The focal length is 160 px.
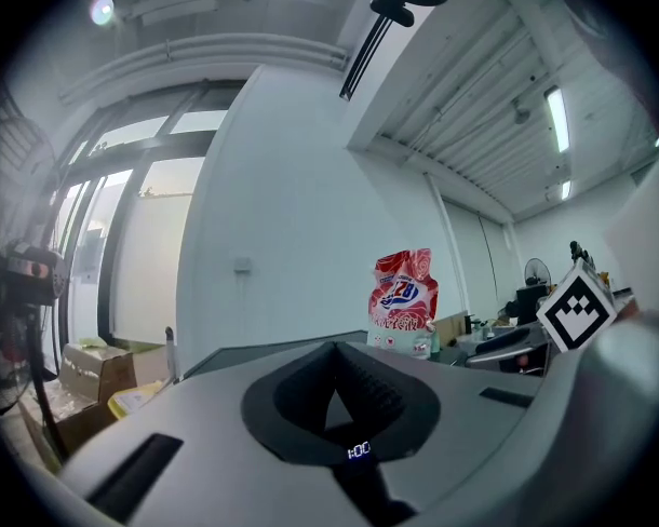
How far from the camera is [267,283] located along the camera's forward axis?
90.9cm

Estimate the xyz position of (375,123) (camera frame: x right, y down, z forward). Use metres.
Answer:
(0.406, -1.254, 1.166)

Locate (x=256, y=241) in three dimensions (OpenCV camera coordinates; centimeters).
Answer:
(-44.5, -13.5, 94.4)

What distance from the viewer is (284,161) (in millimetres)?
1148

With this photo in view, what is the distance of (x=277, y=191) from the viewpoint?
3.497 ft

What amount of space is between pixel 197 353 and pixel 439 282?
76.36 inches

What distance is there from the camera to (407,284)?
0.38 metres

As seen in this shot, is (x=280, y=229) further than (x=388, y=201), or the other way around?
(x=388, y=201)

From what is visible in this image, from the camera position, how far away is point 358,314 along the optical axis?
104.2 centimetres

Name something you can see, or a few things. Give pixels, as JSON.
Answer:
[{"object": "lit display", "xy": [358, 450]}]

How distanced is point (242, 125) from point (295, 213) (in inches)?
41.88

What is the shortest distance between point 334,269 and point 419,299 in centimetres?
74.2

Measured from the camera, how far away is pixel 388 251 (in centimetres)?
125.6

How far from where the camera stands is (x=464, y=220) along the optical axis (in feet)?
7.44

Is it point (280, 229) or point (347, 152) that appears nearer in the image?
point (280, 229)

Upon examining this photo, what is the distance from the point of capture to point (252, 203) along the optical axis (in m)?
0.99

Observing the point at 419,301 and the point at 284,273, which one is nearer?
the point at 419,301

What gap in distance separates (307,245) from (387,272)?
70.1cm
